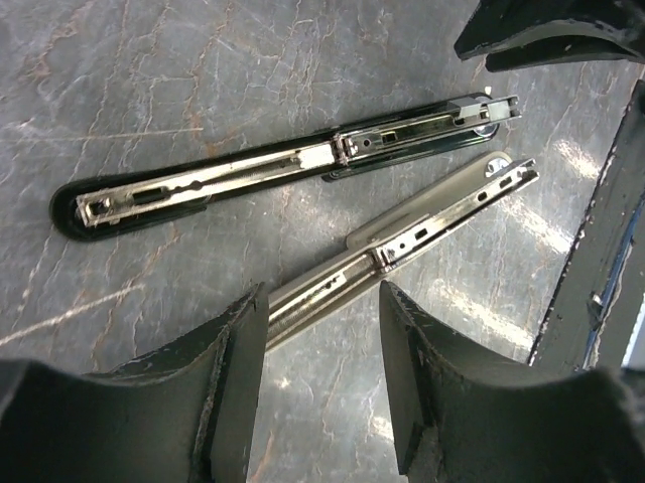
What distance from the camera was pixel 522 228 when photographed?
320 millimetres

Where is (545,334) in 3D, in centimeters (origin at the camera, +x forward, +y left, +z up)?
(33.4, -18.5, -7.9)

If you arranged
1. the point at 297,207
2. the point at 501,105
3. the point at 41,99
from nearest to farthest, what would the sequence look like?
the point at 41,99 < the point at 297,207 < the point at 501,105

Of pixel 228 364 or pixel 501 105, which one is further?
pixel 501 105

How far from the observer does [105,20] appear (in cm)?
19.4

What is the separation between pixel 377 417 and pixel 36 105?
26.3 centimetres

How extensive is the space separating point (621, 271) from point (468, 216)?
0.737ft

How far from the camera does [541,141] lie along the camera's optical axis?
32.6 cm

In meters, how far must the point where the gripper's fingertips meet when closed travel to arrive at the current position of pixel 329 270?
0.076

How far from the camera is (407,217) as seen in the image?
25.4cm

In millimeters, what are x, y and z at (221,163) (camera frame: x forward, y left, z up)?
(201, 55, 40)

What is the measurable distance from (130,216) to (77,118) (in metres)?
0.058

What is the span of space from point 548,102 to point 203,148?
285 mm

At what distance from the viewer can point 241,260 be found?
0.740 feet

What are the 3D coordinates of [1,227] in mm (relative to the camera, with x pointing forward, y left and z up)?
(179, 150, 7)

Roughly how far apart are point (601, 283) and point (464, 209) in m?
0.203

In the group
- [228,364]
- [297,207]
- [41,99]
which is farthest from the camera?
[297,207]

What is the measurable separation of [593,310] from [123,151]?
0.395m

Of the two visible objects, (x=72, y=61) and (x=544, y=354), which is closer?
(x=72, y=61)

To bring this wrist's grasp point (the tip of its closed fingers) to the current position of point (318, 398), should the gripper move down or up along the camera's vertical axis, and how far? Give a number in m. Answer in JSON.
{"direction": "down", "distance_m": 0.079}

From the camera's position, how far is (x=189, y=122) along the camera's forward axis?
21.2cm

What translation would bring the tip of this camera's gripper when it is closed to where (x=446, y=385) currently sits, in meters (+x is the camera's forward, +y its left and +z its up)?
(-0.083, -0.022, -0.005)

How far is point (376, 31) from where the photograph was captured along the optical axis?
0.258m

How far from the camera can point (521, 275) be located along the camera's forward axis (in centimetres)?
32.1

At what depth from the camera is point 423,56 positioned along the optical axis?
274 mm

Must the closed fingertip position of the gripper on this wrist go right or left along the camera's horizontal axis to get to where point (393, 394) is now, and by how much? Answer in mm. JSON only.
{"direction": "right", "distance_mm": 22}

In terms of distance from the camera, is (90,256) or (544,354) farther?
(544,354)
